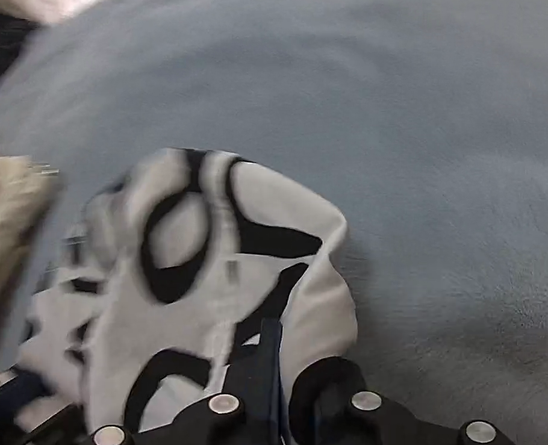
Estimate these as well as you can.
### Not the pixel distance, the real one: how far is the point at (x=377, y=377) from the point at (x=165, y=317)? Report lengths in centimeters. Round it.
Roughly 11 centimetres.

### Say the depth of the point at (x=166, y=273). Report lengths in centimeters. Round it.
Roughly 19 centimetres.

### Next, the distance between the point at (x=138, y=315) and the point at (x=177, y=252). Report lengths in centimeters. Round it.
Roughly 4 centimetres.

### Estimate depth: the point at (x=165, y=317). Report lengths in centimeters. Round it.
Roughly 18 centimetres.

### Distance of the point at (x=158, y=320) from camera < 33 centimetres? True or false?
True.

### The point at (x=496, y=409) — depth? Report lengths in centimeters. Round it.
Roughly 12 centimetres.

### What distance separates the point at (x=377, y=377) from the camera? Report lengths in centimeters. Round it.
Roughly 14 centimetres.

